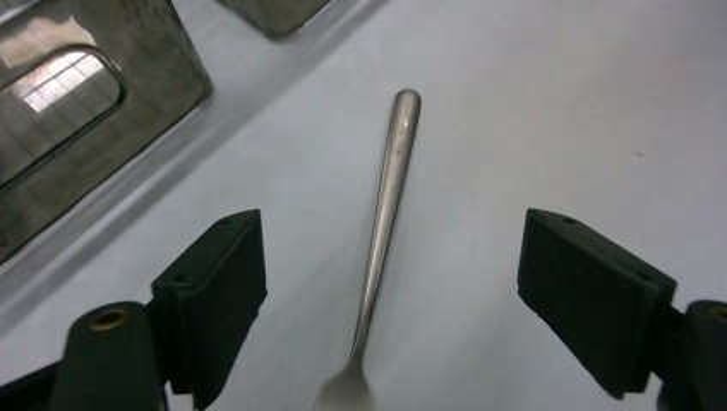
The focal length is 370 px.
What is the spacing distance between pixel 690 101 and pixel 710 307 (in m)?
0.185

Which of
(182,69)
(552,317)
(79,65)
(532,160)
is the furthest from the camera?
(532,160)

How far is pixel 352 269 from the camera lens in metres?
0.158

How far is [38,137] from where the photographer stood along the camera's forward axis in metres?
0.127

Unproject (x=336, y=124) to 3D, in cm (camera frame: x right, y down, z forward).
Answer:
(-1.2, -3.9, 18.0)

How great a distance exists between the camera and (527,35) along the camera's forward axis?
0.202 metres

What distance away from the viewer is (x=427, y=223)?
165mm

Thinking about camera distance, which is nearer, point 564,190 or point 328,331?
point 328,331

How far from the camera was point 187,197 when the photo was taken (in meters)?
0.165

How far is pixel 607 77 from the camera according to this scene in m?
0.195

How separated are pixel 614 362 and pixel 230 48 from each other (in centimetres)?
20.1

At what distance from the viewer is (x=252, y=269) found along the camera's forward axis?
88mm

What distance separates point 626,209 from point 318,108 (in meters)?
0.153

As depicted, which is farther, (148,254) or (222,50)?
(222,50)

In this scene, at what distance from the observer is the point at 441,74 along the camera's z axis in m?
0.191

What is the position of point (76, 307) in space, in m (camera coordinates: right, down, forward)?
(-0.115, 0.041, 0.148)

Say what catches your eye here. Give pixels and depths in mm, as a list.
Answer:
- metal fork (383,223): 164 mm

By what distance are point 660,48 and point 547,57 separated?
0.216ft
